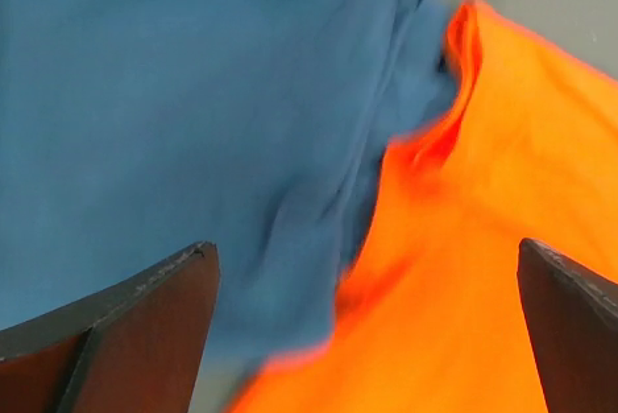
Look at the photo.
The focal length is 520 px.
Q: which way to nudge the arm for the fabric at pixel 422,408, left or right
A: Right.
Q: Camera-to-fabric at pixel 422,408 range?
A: About 259 millimetres.
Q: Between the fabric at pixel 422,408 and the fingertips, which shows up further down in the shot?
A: The fabric at pixel 422,408.
